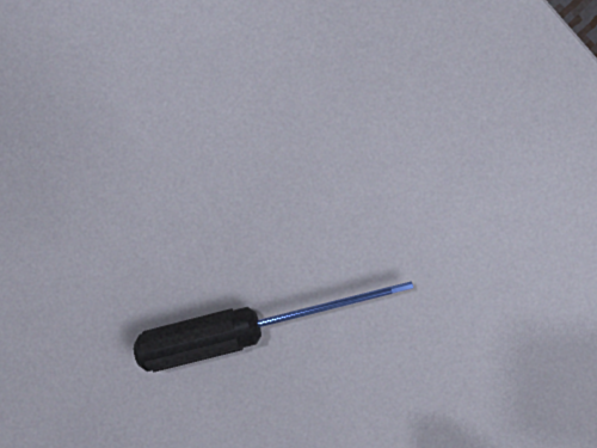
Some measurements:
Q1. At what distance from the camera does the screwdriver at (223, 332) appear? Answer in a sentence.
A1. The screwdriver at (223, 332) sits about 0.256 m away.

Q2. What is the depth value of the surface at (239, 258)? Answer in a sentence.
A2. It's 0.268 m away.

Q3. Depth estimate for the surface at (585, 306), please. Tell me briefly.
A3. Looks like 0.278 m.

